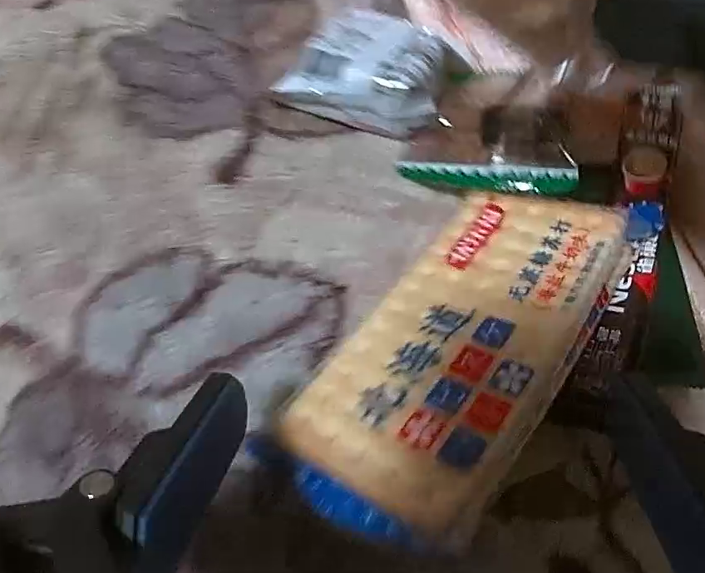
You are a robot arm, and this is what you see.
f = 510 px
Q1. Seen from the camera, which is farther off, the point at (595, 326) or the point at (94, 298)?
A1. the point at (94, 298)

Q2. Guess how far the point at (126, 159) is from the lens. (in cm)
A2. 17 cm

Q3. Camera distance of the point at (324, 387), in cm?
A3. 13 cm

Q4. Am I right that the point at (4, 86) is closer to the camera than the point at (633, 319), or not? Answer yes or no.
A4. no

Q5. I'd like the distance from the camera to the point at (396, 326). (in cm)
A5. 13 cm

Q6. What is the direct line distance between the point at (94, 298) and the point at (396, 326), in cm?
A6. 10 cm

